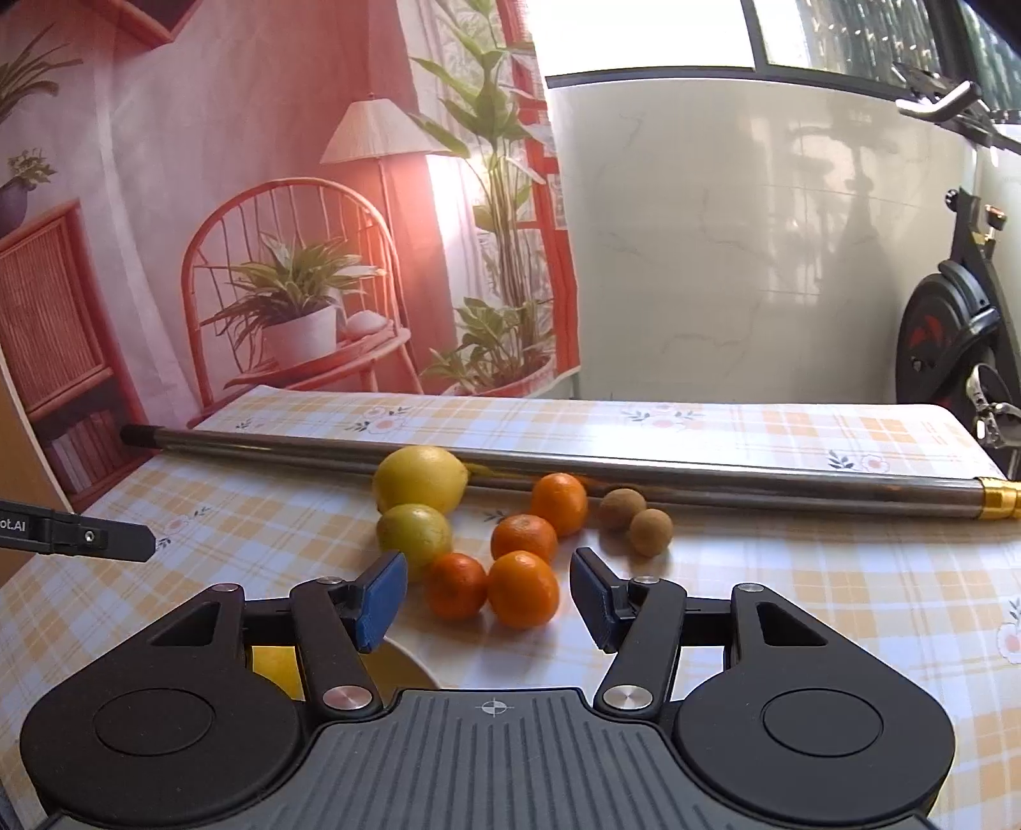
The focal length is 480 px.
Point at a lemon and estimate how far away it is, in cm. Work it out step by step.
Pixel: (431, 477)
Endpoints: (373, 478), (467, 480)
Size in pixels = √((467 − 373)² + (480 − 478)²) = 94 px
True size ≈ 6.1 cm
Distance from the camera = focal length × true size ÷ size in pixels = 480 × 6.1 ÷ 94 = 31.1 cm
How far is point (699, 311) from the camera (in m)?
1.212
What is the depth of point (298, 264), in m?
0.740
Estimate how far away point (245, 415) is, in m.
0.574
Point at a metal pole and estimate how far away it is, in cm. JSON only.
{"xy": [664, 482], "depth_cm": 28.8}
